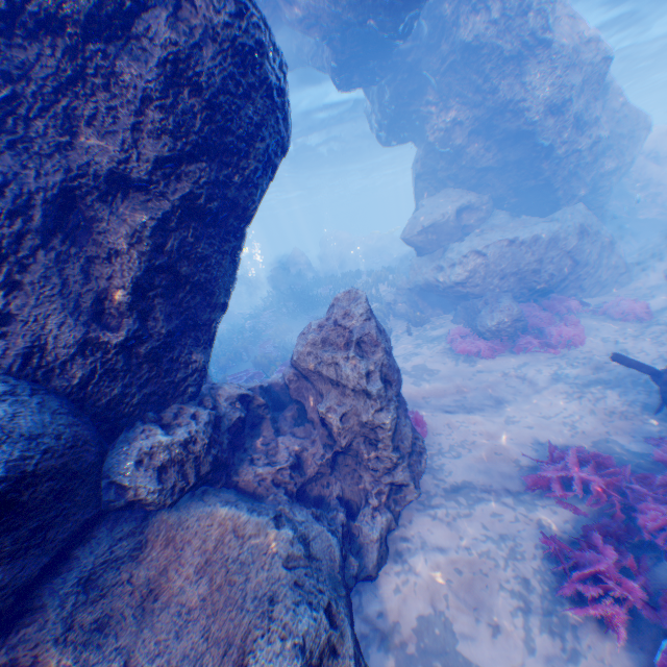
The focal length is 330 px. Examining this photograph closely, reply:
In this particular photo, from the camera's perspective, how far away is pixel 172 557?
412 centimetres

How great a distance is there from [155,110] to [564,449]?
871cm

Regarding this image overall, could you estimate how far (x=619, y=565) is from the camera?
498cm

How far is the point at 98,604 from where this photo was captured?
348cm

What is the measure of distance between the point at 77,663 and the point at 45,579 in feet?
2.66

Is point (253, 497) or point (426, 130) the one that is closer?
point (253, 497)

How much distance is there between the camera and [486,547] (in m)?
5.51

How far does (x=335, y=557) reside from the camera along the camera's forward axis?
172 inches

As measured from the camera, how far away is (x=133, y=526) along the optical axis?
405cm

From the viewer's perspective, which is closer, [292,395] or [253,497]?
[253,497]

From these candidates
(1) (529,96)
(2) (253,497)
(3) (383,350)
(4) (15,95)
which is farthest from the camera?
(1) (529,96)

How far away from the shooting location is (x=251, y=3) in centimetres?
383

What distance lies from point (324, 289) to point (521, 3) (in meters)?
13.6

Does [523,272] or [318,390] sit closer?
[318,390]

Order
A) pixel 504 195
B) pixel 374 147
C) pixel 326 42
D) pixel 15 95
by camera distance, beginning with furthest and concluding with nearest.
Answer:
pixel 374 147 → pixel 504 195 → pixel 326 42 → pixel 15 95

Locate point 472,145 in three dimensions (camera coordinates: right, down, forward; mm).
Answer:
(5554, -7509, 13312)

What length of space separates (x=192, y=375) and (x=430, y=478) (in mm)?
5097

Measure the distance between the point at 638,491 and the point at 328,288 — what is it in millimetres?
15662

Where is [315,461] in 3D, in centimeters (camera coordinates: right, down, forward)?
(-32, 225, 589)

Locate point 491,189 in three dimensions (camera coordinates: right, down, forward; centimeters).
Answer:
(688, -629, 1454)

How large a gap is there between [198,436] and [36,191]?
3292mm

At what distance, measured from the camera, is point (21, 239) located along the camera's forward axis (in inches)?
137

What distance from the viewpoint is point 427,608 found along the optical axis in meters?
4.88
